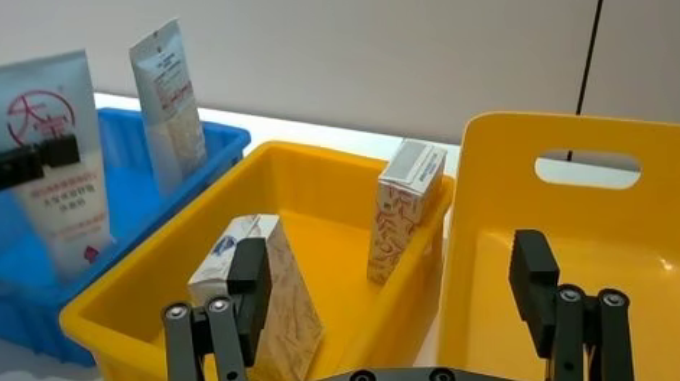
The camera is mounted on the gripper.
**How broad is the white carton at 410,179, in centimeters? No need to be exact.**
approximately 3 centimetres

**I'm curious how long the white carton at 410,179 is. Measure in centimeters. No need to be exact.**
approximately 10 centimetres

